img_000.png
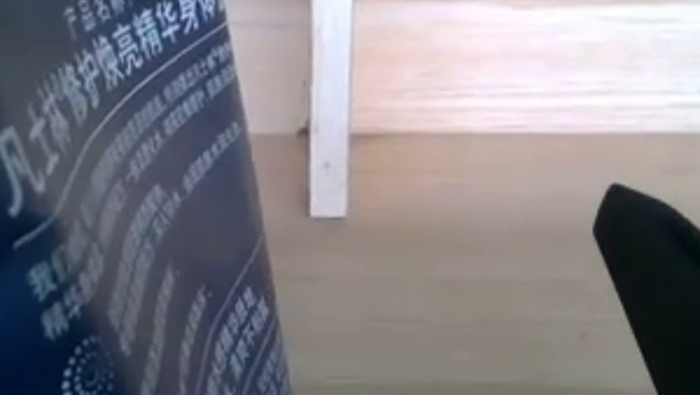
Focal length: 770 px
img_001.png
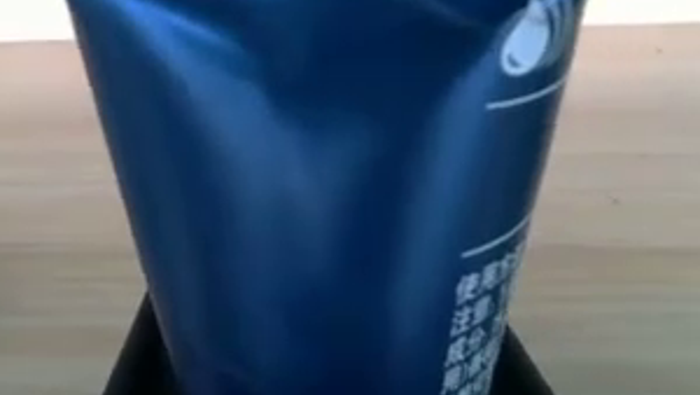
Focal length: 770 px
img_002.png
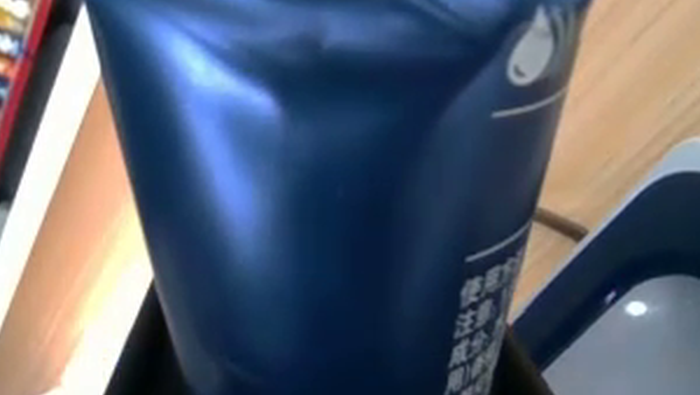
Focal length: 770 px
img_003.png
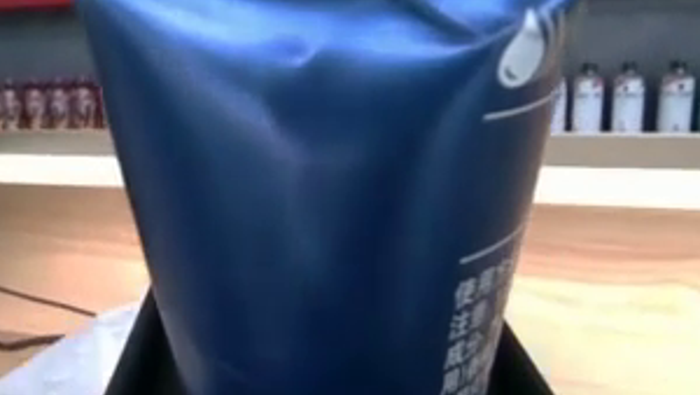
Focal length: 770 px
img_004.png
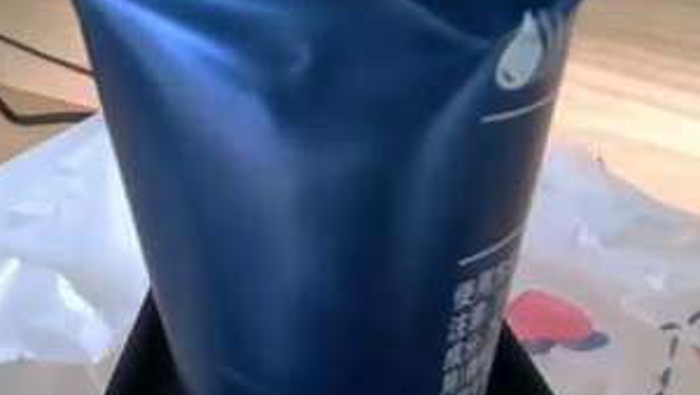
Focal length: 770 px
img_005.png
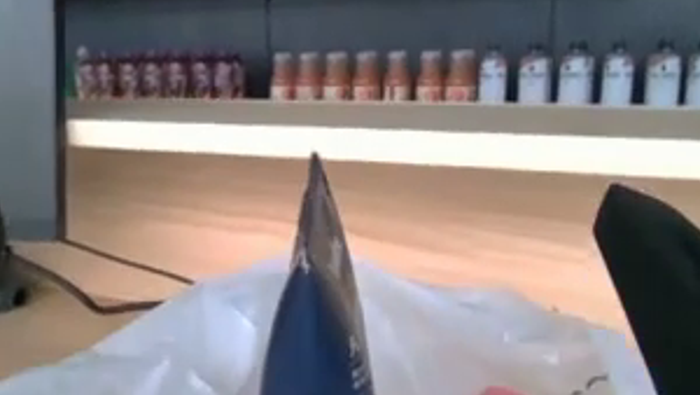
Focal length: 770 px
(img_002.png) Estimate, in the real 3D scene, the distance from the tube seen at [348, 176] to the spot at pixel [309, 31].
1.0 cm.
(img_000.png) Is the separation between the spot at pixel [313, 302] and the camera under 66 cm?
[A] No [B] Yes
[B]
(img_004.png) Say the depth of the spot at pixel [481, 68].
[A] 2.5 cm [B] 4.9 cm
[B]
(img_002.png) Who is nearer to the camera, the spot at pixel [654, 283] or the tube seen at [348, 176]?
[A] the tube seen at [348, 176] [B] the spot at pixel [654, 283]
[A]
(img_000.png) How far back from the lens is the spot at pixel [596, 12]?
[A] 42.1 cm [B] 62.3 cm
[A]
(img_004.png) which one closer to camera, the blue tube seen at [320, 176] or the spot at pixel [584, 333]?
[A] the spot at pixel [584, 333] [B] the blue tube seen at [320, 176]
[B]
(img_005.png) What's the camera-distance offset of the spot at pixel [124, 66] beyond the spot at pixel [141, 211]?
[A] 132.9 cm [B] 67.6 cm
[A]
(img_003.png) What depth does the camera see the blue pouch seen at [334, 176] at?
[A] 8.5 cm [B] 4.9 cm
[B]
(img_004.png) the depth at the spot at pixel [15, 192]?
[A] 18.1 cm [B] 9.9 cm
[A]
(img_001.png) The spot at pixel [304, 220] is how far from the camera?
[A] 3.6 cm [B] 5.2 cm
[B]
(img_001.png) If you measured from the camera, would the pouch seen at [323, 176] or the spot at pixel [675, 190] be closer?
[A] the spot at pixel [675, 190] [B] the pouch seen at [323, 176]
[B]
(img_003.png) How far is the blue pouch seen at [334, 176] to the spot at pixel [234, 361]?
1.8 cm.
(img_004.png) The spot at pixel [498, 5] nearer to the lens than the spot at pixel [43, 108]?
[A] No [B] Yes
[B]
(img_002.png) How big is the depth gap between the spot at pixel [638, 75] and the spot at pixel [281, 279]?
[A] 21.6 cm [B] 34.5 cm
[A]
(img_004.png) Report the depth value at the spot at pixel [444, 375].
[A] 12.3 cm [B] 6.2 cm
[B]
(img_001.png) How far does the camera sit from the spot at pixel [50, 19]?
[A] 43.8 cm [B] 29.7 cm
[A]
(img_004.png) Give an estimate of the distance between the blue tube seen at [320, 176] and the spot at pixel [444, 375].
2.1 cm.
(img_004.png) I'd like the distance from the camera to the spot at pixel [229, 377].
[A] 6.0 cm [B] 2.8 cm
[A]
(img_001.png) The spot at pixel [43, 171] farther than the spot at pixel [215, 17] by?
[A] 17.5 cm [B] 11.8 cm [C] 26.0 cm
[C]
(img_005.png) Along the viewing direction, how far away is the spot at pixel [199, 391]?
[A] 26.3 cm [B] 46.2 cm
[A]
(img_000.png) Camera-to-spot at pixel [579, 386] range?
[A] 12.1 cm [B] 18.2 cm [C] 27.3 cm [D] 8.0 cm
[C]
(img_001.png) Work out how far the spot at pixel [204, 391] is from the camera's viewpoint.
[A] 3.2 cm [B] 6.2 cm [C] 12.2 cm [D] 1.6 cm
[B]
